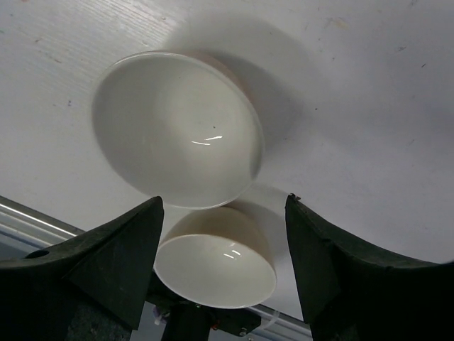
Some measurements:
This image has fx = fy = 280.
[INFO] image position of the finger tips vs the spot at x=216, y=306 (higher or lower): higher
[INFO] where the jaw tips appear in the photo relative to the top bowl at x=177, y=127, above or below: below
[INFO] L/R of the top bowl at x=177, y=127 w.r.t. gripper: left
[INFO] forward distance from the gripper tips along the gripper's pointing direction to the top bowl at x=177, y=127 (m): 0.10
